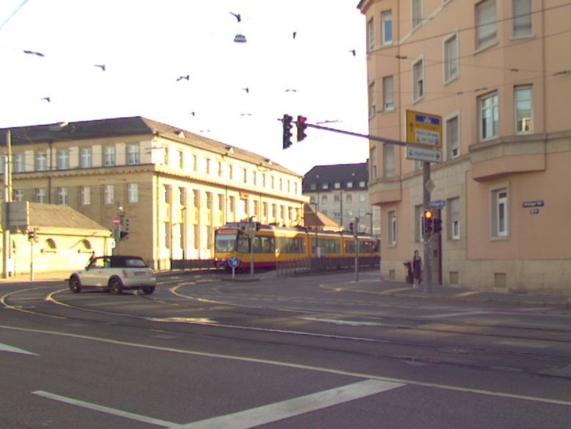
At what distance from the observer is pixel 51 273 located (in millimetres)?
57675

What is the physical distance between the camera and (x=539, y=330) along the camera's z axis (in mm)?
13723

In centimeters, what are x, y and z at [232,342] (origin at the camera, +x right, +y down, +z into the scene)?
(-88, 209, 1188)

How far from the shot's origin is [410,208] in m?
34.7

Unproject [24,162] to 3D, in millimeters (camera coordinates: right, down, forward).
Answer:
(-27609, -5276, 77376)

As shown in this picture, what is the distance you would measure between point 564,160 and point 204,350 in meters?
17.1

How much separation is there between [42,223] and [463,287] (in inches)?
1569

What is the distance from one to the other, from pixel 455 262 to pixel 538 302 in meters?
6.80

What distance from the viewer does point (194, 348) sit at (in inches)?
442

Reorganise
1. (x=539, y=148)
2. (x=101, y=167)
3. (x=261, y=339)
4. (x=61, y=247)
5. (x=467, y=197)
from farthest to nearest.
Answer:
1. (x=101, y=167)
2. (x=61, y=247)
3. (x=467, y=197)
4. (x=539, y=148)
5. (x=261, y=339)

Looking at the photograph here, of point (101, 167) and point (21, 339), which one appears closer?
point (21, 339)

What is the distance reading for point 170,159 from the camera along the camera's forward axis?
74.4 metres

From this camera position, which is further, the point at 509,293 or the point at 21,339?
the point at 509,293

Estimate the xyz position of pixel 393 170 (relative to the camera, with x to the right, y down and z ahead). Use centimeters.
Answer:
(557, -215, 3636)

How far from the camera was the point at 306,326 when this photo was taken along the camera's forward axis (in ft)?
48.1

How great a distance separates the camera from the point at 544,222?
24.0 m

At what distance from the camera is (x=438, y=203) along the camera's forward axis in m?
31.3

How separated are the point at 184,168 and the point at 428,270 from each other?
53652 millimetres

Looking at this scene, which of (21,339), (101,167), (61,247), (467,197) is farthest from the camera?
(101,167)

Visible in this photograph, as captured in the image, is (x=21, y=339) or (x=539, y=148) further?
(x=539, y=148)

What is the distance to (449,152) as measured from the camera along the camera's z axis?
26.2 m

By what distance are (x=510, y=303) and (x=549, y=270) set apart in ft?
6.86

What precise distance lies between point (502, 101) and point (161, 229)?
2036 inches
